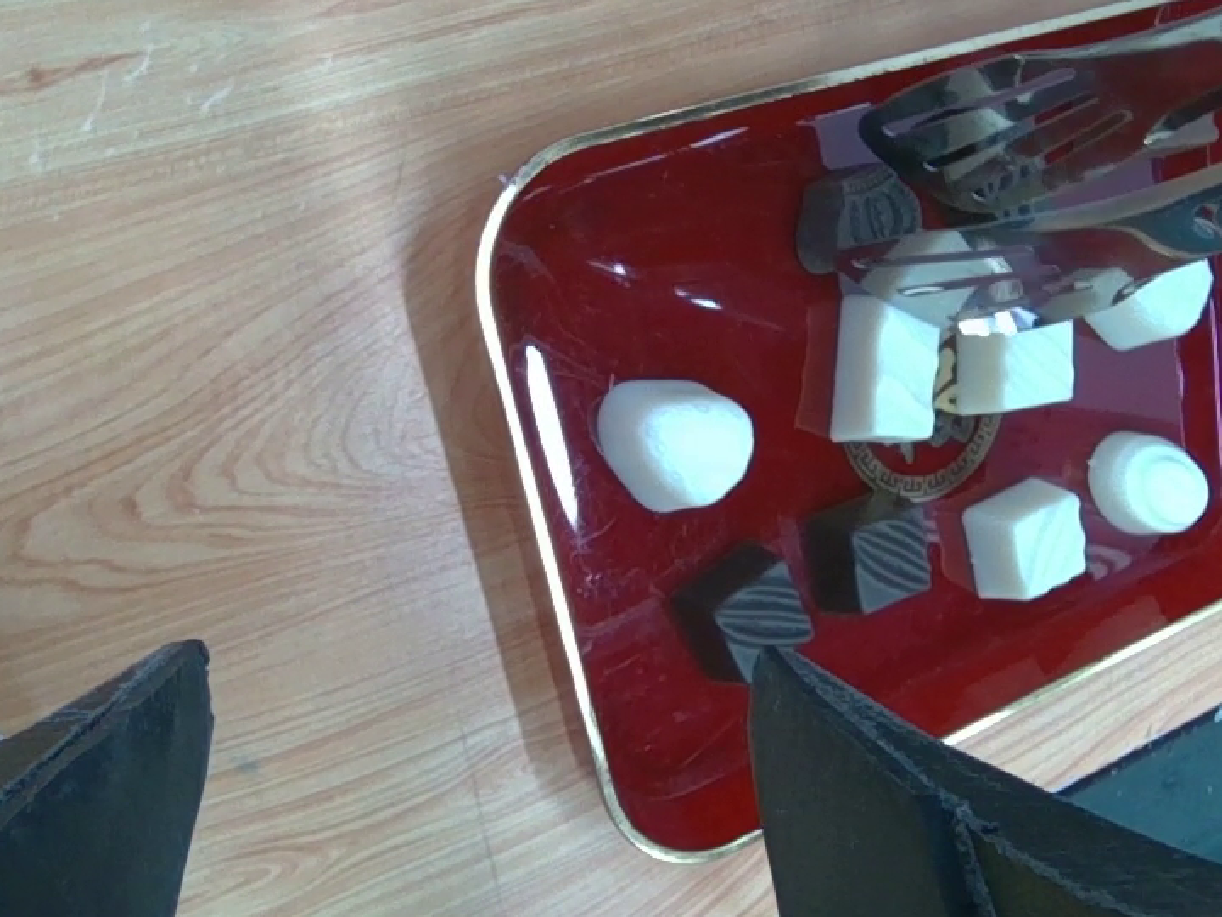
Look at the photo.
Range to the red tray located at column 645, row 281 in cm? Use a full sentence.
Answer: The red tray located at column 645, row 281 sits 25.1 centimetres from the camera.
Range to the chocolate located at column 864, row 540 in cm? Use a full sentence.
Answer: The chocolate located at column 864, row 540 sits 26.7 centimetres from the camera.
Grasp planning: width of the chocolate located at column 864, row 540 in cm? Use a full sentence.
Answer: To grasp the chocolate located at column 864, row 540, the gripper must open about 3.0 centimetres.
